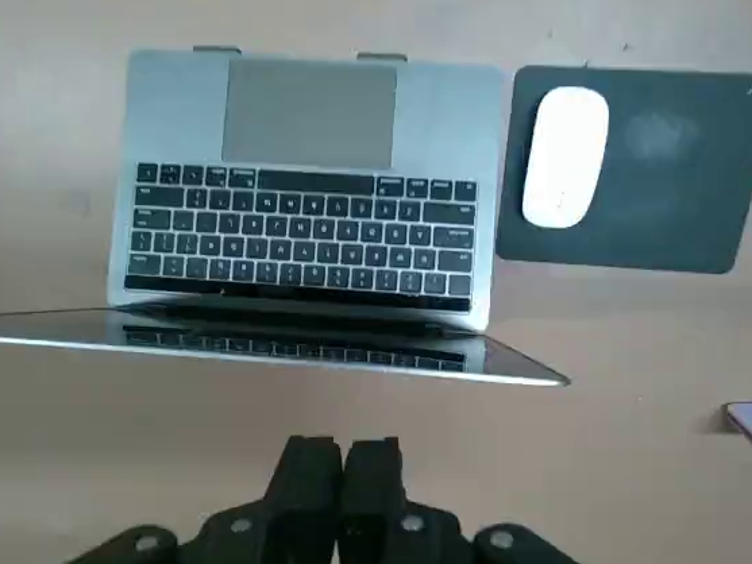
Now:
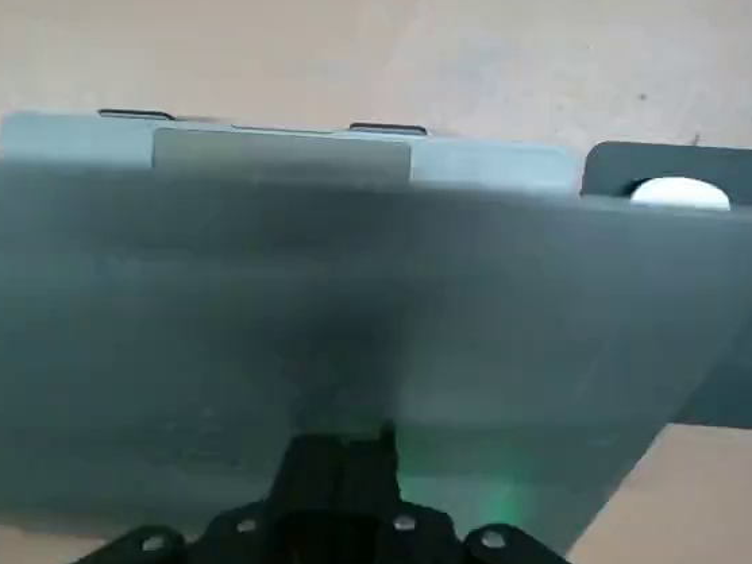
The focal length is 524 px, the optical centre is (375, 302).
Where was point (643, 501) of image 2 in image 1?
[563, 324]
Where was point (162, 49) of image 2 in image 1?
[232, 7]
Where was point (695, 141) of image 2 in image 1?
[586, 63]
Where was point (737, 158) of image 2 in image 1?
[614, 75]
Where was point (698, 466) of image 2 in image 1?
[599, 296]
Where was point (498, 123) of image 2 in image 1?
[455, 54]
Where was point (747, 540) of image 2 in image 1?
[635, 351]
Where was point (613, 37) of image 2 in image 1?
out of view
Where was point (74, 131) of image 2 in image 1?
[178, 61]
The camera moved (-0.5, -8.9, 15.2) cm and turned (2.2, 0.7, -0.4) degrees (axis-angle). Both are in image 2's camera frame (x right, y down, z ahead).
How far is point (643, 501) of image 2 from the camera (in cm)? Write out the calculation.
In image 1: (563, 324)
Lens distortion: small
With the camera's turn undone = (563, 324) rotated by (-2.2, -0.7, 0.4) degrees = (556, 345)
Shift in y = 345 - 501 = -156 px
Pixels from centre = 345 - 302 = 43 px
Depth = (focal length · move down - pixels from centre · move ahead) / shift = (524 · (-8.9) - 43 · 15.2) / (-156) = (-4663.6 - 653.6) / (-156) = -5317.2 / (-156) = 34.1 cm
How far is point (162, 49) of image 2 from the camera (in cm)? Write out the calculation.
In image 1: (232, 7)
Lens distortion: small
With the camera's turn undone = (232, 7) rotated by (-2.2, -0.7, 0.4) degrees = (230, 31)
Shift in x = 230 - 162 = 68 px
Pixels from centre = 230 - 375 = -145 px
Depth = (focal length · move right - pixels from centre · move ahead) / shift = (524 · (-0.5) - (-145) · 15.2) / 68 = (-262 - (-2204)) / 68 = 1942 / 68 = 28.6 cm
